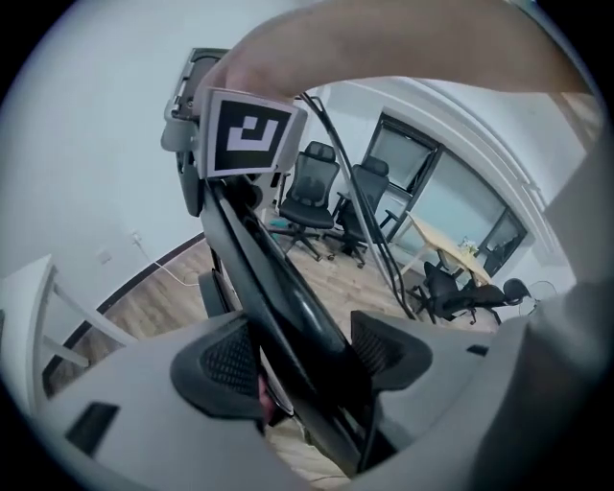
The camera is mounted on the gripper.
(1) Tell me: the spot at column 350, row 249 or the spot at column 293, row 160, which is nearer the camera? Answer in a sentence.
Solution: Between the spot at column 350, row 249 and the spot at column 293, row 160, the one that comes first in depth is the spot at column 293, row 160.
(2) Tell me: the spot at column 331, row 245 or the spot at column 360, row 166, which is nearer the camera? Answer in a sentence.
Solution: Between the spot at column 331, row 245 and the spot at column 360, row 166, the one that comes first in depth is the spot at column 360, row 166.
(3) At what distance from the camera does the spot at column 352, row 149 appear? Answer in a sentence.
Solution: From the viewpoint of this photo, the spot at column 352, row 149 is 1.58 meters away.
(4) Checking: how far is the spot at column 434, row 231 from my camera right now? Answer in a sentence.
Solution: The spot at column 434, row 231 is at a depth of 1.41 meters.
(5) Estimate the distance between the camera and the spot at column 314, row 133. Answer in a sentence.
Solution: The picture puts the spot at column 314, row 133 at a depth of 1.47 meters.
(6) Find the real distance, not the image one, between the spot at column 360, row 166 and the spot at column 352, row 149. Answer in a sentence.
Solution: The Euclidean distance from the spot at column 360, row 166 to the spot at column 352, row 149 measures 0.31 meters.
